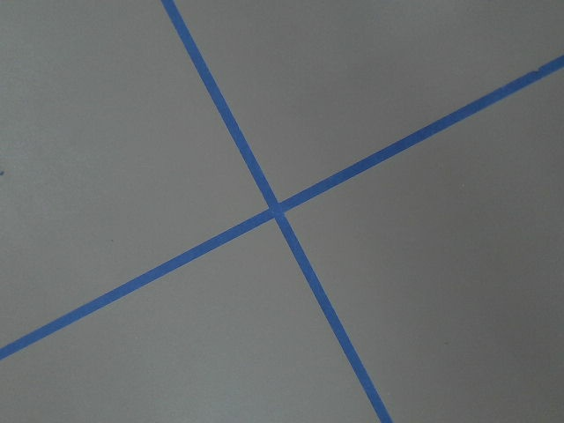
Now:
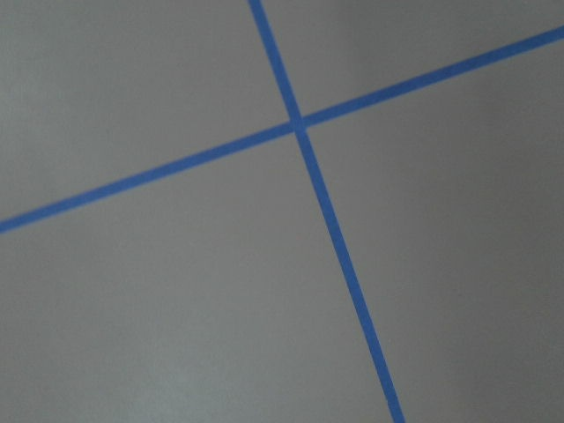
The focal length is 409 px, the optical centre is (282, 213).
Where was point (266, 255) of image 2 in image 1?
[266, 329]
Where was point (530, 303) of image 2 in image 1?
[514, 340]
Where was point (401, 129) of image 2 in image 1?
[368, 201]
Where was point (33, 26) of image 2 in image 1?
[37, 161]
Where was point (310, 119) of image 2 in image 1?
[287, 204]
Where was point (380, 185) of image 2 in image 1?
[358, 253]
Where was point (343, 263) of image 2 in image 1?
[336, 327]
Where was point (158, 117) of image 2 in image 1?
[154, 222]
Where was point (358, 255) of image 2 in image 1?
[348, 318]
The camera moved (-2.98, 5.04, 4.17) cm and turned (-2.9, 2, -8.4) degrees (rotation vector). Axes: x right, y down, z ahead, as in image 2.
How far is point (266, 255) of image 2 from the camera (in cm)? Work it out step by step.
Match in image 1: (266, 329)
Lens distortion: small
Without the rotation = (266, 329) rotated by (2.9, -2, 8.4) degrees = (237, 303)
Parallax in y = 303 - 255 = 48 px
Pixels from centre = 303 - 213 = 90 px
Depth = (focal length * move down - pixels from centre * move ahead) / parallax = (409 * 5.04 - 90 * 4.17) / 48 = (2061.36 - 375.3) / 48 = 1686.06 / 48 = 35.1 cm
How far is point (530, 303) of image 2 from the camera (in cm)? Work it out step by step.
Match in image 1: (514, 340)
Lens distortion: small
Without the rotation = (514, 340) rotated by (2.9, -2, 8.4) degrees = (473, 346)
Parallax in x = 473 - 530 = -57 px
Pixels from centre = 473 - 282 = 191 px
Depth = (focal length * move right - pixels from centre * move ahead) / parallax = (409 * (-2.98) - 191 * 4.17) / (-57) = (-1218.82 - 796.47) / (-57) = -2015.29 / (-57) = 35.4 cm
